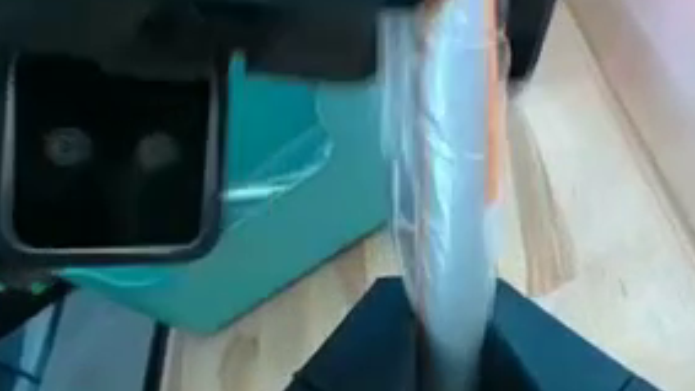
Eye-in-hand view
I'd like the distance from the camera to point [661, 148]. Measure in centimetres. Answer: The distance from the camera to point [661, 148] is 41.2 centimetres.
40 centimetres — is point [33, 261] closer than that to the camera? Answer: Yes
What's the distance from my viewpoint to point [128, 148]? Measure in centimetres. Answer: Relative to the camera, point [128, 148] sits at a depth of 15.5 centimetres.
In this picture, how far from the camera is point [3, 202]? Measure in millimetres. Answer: Point [3, 202] appears at a camera distance of 150 millimetres.
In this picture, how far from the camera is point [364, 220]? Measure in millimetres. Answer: In camera coordinates, point [364, 220] has a depth of 509 millimetres.
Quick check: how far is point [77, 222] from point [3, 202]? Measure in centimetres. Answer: The distance of point [77, 222] from point [3, 202] is about 1.3 centimetres.
